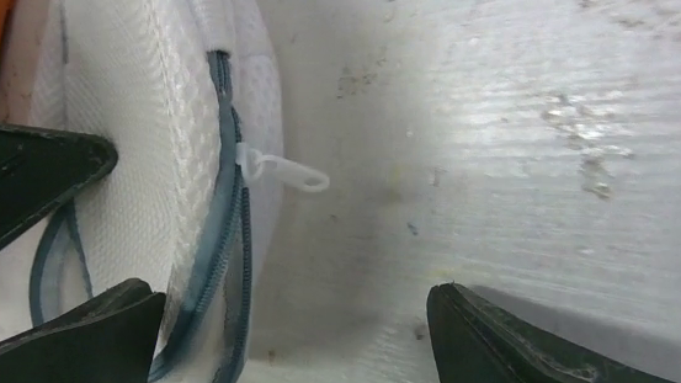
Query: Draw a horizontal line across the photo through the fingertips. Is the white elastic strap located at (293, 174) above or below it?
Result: above
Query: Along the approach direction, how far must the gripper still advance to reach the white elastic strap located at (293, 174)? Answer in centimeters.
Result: 4.6
